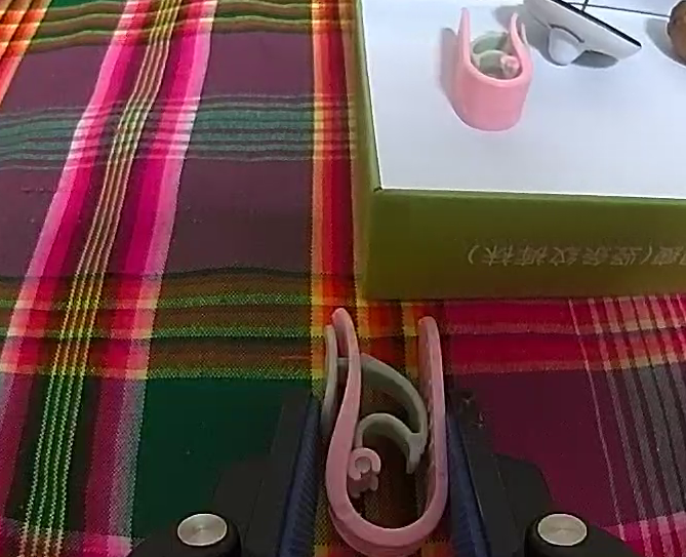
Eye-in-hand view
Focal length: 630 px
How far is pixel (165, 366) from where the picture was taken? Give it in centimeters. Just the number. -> 13.6
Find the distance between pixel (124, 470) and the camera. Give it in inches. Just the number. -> 4.8
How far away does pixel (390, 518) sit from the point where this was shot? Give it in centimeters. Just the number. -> 11.4
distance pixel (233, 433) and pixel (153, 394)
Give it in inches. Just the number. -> 0.8
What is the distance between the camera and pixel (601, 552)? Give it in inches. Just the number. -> 2.8
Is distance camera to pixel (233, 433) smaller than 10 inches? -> yes
